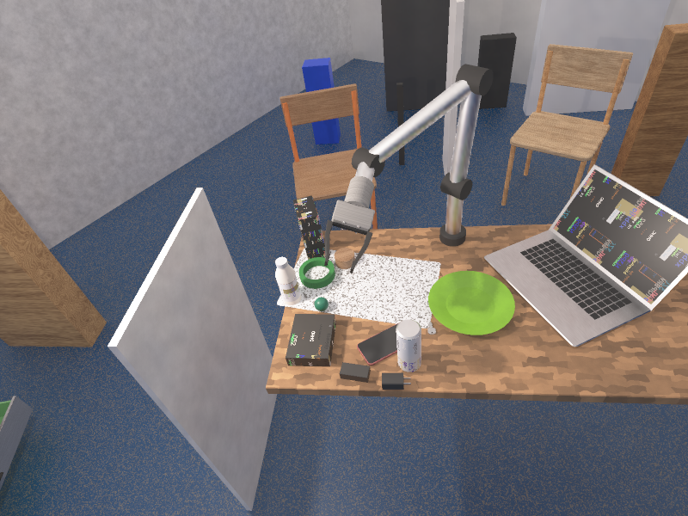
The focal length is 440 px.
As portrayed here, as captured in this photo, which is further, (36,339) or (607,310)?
(36,339)

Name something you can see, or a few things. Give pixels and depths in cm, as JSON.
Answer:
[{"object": "box", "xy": [310, 227], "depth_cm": 120.8}, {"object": "cylinder", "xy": [344, 258], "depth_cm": 124.0}, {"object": "bottle", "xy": [287, 282], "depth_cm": 111.6}]

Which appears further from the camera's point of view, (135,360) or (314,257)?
(314,257)

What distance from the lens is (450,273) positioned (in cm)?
116.6

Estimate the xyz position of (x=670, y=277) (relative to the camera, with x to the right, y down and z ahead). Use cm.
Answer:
(74.2, 4.4, 99.2)

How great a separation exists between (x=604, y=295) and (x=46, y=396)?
8.054 ft

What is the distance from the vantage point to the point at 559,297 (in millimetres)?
1081

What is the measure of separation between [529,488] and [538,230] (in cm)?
100.8

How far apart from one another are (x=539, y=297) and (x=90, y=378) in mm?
2156

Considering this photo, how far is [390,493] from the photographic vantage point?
166.7 centimetres

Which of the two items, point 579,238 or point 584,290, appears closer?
point 584,290

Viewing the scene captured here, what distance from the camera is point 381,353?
1.03m

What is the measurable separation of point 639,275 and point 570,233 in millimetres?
207

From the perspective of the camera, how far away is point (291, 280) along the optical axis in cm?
112.1

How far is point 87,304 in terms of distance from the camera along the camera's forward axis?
232.1 centimetres

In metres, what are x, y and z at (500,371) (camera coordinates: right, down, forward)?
(0.346, 0.253, 0.968)

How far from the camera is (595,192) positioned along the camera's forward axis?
3.760ft

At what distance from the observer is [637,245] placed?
1.05 meters
